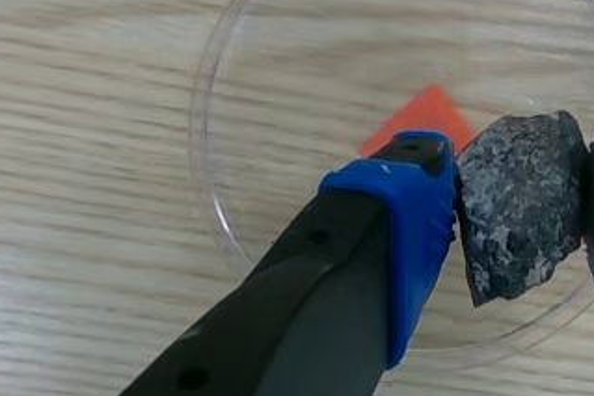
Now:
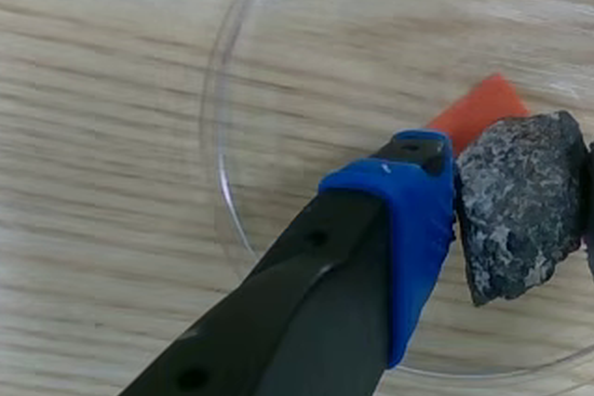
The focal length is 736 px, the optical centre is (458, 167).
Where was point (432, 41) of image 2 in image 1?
[378, 60]
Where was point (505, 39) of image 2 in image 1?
[439, 57]
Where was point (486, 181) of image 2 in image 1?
moved
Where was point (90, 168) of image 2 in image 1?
[100, 174]
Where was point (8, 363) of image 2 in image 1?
[30, 345]
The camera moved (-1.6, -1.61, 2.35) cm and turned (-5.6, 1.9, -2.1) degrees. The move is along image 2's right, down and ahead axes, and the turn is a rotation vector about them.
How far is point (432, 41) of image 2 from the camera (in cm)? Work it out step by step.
In image 1: (378, 60)
Lens distortion: small
Without the rotation = (378, 60) rotated by (5.6, -1.9, 2.1) degrees = (357, -19)
Parallax in x = 357 − 432 = -75 px
Pixels from centre = 357 − 458 = -101 px
Depth = (focal length × move right − pixels from centre × move ahead) / parallax = (736 × (-1.6) − (-101) × 2.35) / (-75) = (-1177.6 − (-237.35)) / (-75) = -940.25 / (-75) = 12.5 cm
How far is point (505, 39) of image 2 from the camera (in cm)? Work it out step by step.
In image 1: (439, 57)
Lens distortion: small
Without the rotation = (439, 57) rotated by (5.6, -1.9, 2.1) degrees = (419, -19)
Parallax in x = 419 − 505 = -86 px
Pixels from centre = 419 − 458 = -39 px
Depth = (focal length × move right − pixels from centre × move ahead) / parallax = (736 × (-1.6) − (-39) × 2.35) / (-86) = (-1177.6 − (-91.65)) / (-86) = -1085.95 / (-86) = 12.6 cm
